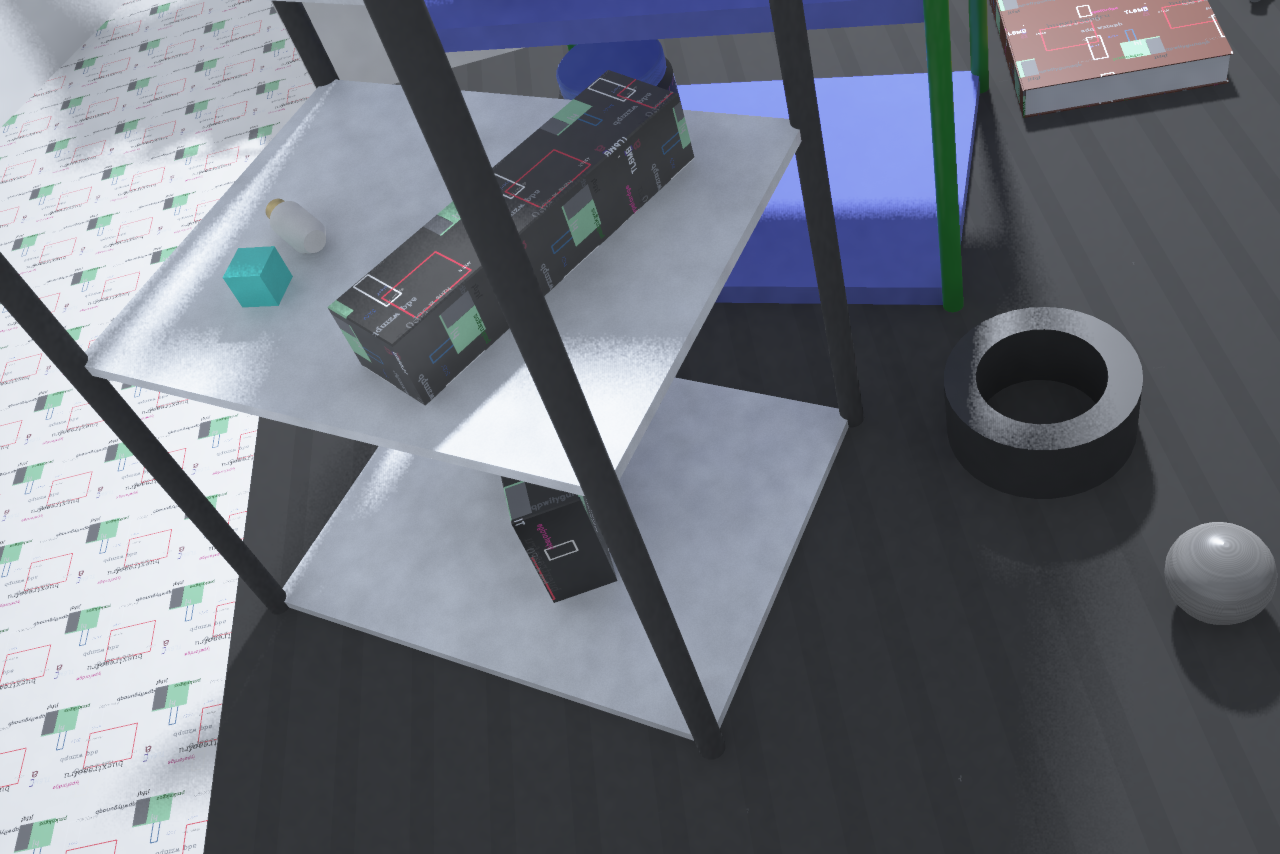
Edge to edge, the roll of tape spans 4.3 inches.
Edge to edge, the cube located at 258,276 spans 1.3 inches.
